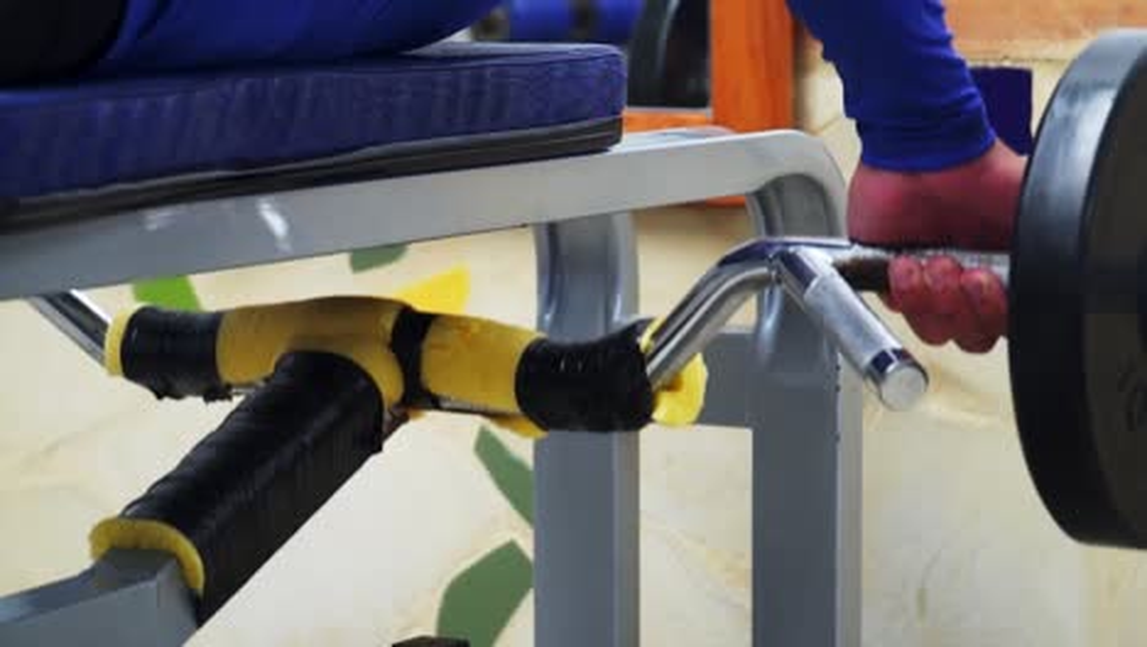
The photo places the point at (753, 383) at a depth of 2.07 m.
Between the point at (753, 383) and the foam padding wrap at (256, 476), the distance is 0.50 m.
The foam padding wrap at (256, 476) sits 1.69 m from the camera.
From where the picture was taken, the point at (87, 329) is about 1.97 m away.
